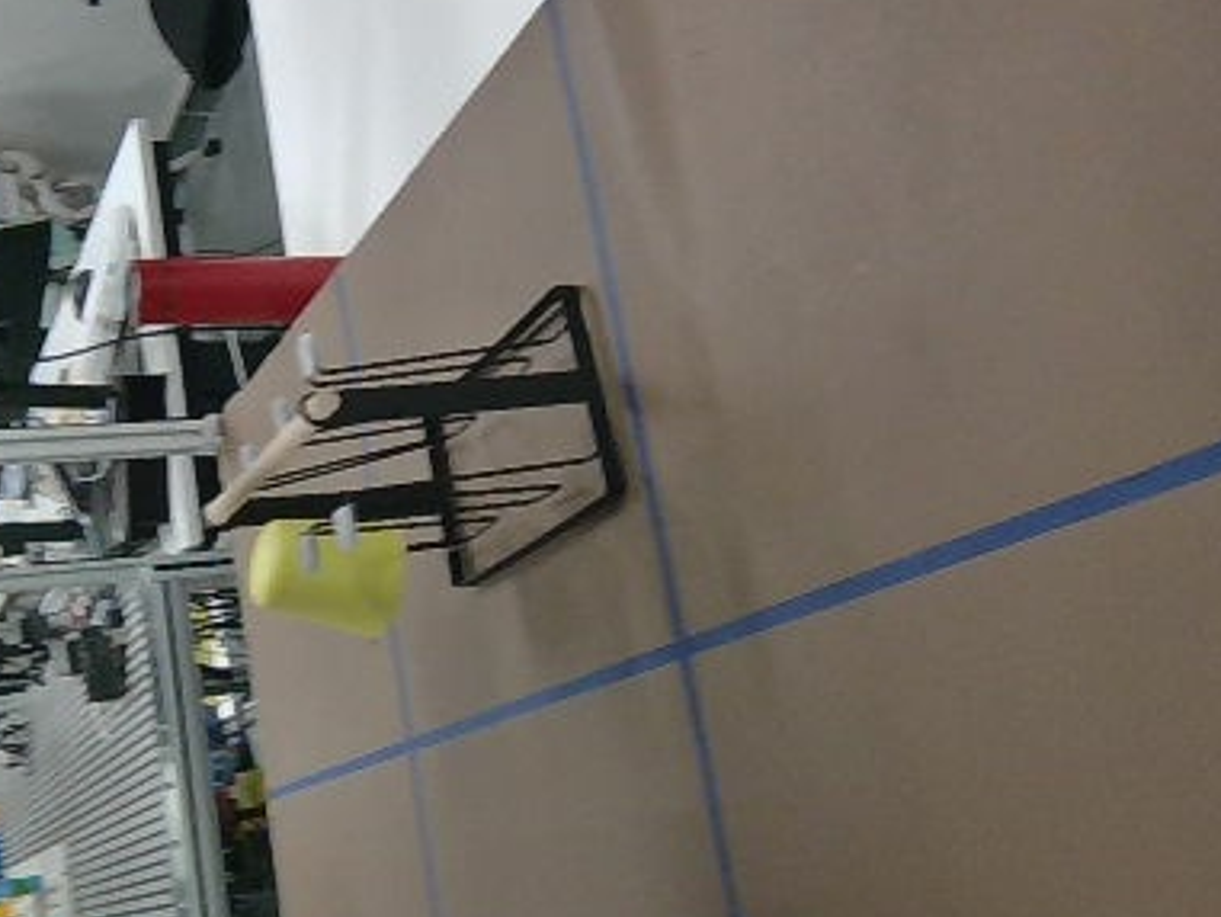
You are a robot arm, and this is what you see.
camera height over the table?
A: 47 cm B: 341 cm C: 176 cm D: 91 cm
A: 47 cm
